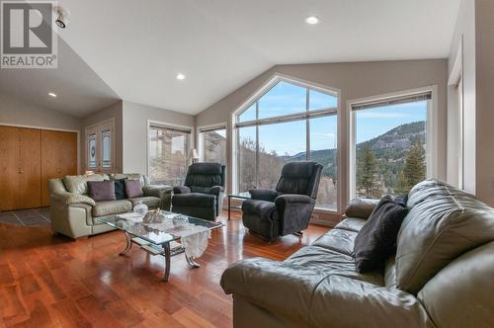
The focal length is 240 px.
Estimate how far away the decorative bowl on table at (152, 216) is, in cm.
263.3
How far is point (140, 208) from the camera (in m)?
2.934
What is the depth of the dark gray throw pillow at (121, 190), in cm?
411.3
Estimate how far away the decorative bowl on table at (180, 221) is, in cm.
256.6
